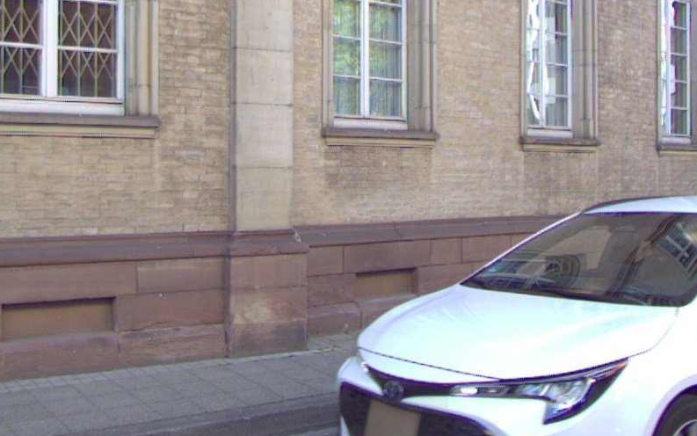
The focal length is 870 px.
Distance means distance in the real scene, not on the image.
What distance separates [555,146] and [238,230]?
496 cm

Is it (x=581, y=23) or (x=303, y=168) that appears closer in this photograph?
(x=303, y=168)

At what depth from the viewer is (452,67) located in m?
9.15

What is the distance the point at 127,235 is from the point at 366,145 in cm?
277

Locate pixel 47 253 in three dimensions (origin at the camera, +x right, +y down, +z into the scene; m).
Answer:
(-2.15, 0.25, 6.01)

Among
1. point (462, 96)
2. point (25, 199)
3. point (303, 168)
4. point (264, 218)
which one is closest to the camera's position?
point (25, 199)

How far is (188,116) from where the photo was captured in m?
6.68

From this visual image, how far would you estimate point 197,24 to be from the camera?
667 centimetres

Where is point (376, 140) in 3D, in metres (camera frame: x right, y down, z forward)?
(0.25, -0.72, 8.38)

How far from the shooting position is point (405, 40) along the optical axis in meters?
8.83

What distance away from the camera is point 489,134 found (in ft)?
31.7

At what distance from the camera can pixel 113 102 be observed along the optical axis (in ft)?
21.3

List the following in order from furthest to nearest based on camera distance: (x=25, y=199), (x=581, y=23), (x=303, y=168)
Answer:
(x=581, y=23)
(x=303, y=168)
(x=25, y=199)

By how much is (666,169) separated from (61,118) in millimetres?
8954

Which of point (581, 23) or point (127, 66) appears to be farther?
point (581, 23)

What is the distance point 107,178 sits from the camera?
6276 mm

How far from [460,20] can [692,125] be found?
213 inches

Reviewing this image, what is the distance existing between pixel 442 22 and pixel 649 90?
4216mm

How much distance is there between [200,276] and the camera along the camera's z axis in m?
6.72

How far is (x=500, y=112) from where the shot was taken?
9721 millimetres

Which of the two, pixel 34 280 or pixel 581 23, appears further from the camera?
pixel 581 23

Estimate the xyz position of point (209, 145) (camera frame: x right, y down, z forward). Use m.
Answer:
(-1.10, -0.55, 6.76)

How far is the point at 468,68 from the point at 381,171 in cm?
169
